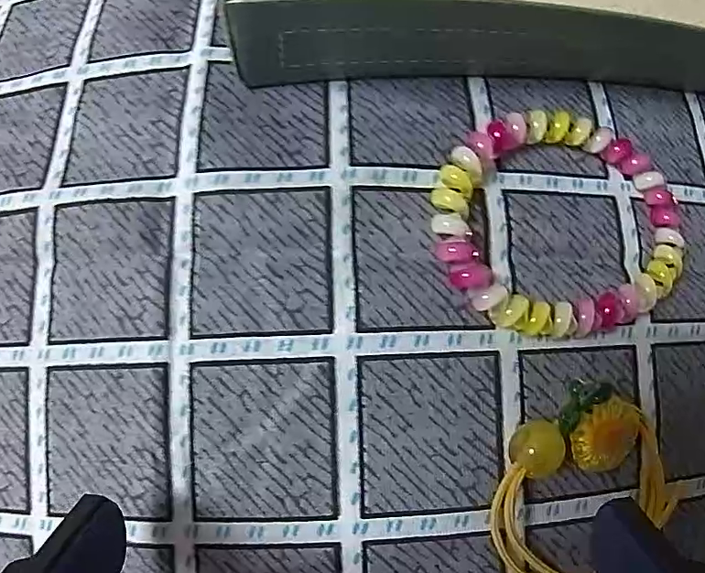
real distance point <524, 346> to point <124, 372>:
104 millimeters
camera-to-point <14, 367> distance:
133 millimeters
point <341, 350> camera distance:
140 millimeters
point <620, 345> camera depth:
144 millimeters
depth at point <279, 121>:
155 millimeters
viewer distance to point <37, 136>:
151 millimeters
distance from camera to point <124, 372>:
135 millimeters
